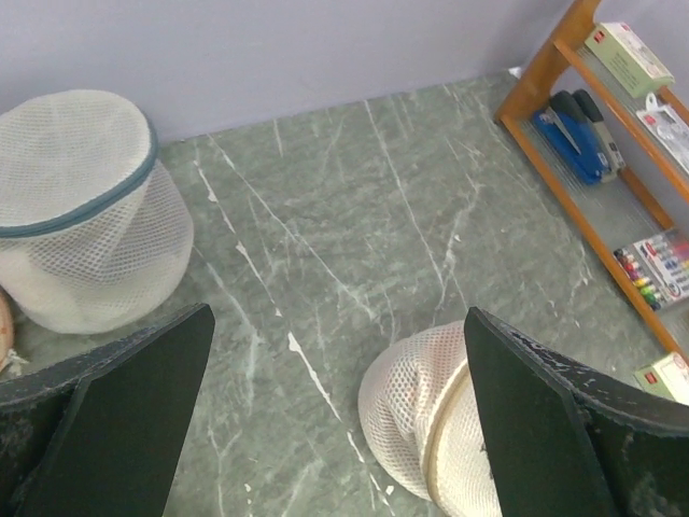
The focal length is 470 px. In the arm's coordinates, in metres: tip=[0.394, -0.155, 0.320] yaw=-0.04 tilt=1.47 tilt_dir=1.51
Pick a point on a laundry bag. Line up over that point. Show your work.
Laundry bag: pixel (417, 420)
Where the gripper would land: (255, 470)
Error right in the picture ≈ 0.109 m
Error up in the picture ≈ 0.025 m
Picture right, in the arm's axes = (cos(yaw), sin(yaw)) = (cos(-0.04), sin(-0.04)) = (0.999, -0.040)
Picture up, in the arm's axes = (-sin(yaw), cos(yaw)) = (0.040, 0.999)
Move = error right × picture right + error up × picture up = 0.109 × (0.999, -0.040) + 0.025 × (0.040, 0.999) = (0.110, 0.021) m
Target = tip + move = (0.394, -0.155) + (0.110, 0.021) = (0.504, -0.134) m
Length of the move = √(0.110² + 0.021²) = 0.112 m
Lined up to begin with (within 0.02 m)? 0.112 ≥ 0.02, so no
